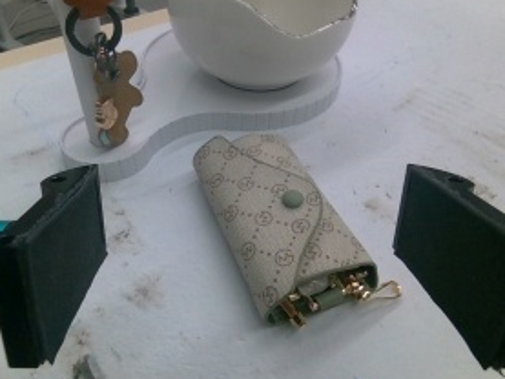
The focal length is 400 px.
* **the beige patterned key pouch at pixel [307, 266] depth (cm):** 17.4
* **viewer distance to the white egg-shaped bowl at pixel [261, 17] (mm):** 233
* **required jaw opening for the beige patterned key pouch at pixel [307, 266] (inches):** 2.0
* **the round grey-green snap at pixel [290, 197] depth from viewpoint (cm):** 19.4
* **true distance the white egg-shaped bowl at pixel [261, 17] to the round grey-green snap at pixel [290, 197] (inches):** 4.4
